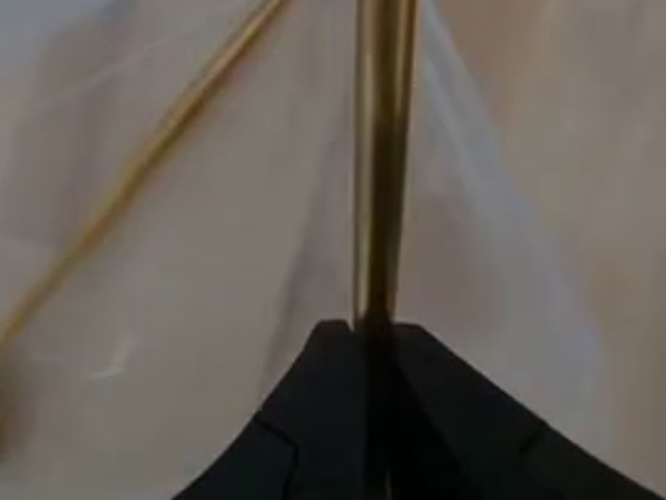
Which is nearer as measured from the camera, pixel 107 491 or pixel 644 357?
pixel 644 357

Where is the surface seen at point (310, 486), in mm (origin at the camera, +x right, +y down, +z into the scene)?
(-2, 19, 64)

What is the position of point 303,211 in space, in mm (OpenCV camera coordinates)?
(-9, -11, 223)

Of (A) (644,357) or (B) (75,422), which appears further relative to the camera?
(B) (75,422)

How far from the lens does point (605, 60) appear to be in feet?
0.690

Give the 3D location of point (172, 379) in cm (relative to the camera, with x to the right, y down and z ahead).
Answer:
(-4.6, 3.7, 23.0)

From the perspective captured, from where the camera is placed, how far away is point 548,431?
0.244 ft

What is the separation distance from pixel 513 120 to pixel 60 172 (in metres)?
0.130

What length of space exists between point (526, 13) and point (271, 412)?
0.166 meters

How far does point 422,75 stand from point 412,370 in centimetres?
14.3

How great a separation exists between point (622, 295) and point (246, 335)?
10.2cm

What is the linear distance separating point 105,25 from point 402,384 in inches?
7.05

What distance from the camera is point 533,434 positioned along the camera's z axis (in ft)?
0.243

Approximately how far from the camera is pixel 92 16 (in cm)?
23.0

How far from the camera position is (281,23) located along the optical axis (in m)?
0.222

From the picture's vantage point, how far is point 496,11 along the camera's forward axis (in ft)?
0.702

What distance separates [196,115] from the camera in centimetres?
22.6

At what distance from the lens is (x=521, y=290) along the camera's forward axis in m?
0.215

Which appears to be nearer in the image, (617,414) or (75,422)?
(617,414)

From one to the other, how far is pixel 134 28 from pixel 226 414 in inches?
4.48

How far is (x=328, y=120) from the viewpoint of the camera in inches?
8.69
